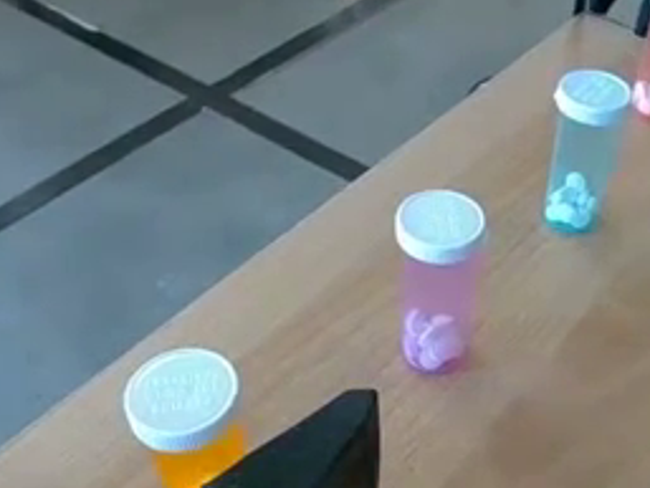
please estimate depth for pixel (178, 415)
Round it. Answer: About 20 cm
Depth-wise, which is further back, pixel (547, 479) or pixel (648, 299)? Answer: Pixel (648, 299)
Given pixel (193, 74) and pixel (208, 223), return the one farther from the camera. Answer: Pixel (193, 74)
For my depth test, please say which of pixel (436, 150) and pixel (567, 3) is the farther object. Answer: Pixel (567, 3)
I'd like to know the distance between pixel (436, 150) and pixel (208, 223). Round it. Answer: About 151 cm
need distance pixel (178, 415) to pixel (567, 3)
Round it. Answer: About 259 cm
